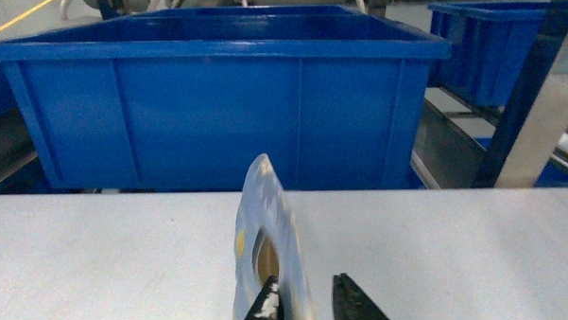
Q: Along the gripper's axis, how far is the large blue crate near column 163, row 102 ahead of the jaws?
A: 32.3 centimeters
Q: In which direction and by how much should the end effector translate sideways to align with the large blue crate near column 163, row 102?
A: left: 12.5 centimeters
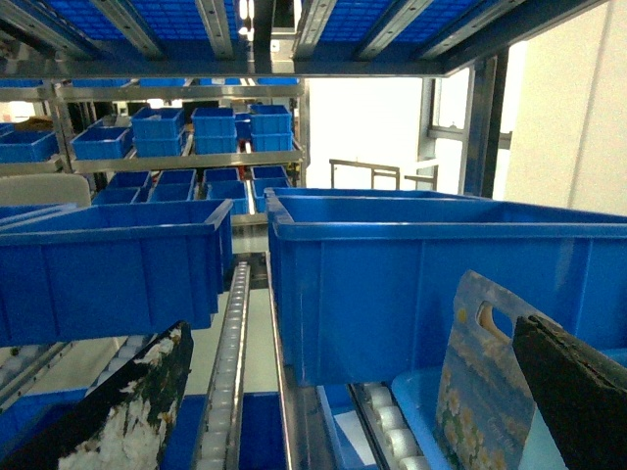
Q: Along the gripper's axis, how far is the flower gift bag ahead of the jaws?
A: 9.9 centimeters
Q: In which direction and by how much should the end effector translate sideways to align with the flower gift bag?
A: right: 10.2 centimeters
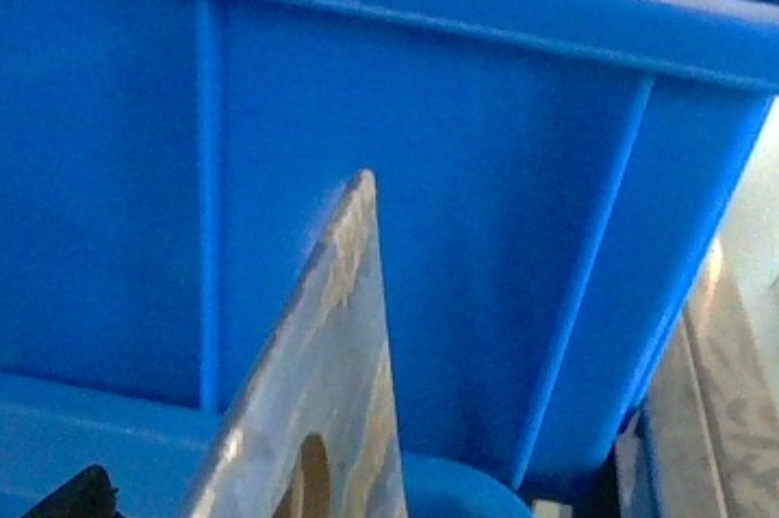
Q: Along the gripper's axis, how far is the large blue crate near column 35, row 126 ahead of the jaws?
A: 12.9 centimeters
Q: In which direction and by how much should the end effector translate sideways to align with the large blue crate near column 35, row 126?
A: left: 10.3 centimeters
